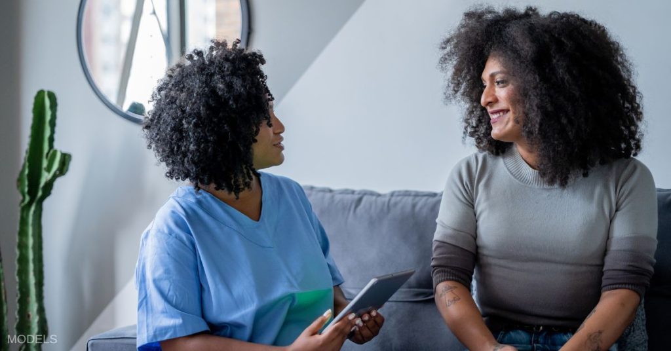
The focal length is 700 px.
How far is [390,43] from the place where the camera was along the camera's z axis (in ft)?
7.41

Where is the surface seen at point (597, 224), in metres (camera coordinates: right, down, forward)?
(0.56, 0.10, 1.50)

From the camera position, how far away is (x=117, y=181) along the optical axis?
2.68m

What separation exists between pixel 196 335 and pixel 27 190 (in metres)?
1.38

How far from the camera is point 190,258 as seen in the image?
133 cm

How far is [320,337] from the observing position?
1273 millimetres

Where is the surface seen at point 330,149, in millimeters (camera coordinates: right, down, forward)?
(-17, -87, 2369)

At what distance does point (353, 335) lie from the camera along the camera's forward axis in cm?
146

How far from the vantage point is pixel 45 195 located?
2.41 meters

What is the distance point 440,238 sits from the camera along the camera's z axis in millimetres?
1603

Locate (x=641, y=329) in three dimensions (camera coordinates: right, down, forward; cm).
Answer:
(68, 34, 155)

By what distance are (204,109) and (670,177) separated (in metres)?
1.35

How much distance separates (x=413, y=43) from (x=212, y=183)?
1062mm

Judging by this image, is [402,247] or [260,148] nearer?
[260,148]

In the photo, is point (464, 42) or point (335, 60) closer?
point (464, 42)

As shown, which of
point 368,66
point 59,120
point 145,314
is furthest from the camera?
point 59,120

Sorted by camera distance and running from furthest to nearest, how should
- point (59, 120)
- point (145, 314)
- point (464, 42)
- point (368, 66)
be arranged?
point (59, 120), point (368, 66), point (464, 42), point (145, 314)

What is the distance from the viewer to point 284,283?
4.56 feet

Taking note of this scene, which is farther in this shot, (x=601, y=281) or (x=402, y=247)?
(x=402, y=247)

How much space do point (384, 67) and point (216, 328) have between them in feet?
3.89

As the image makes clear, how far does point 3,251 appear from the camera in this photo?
2.78 meters

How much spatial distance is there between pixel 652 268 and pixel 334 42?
49.9 inches

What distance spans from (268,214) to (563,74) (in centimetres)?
70
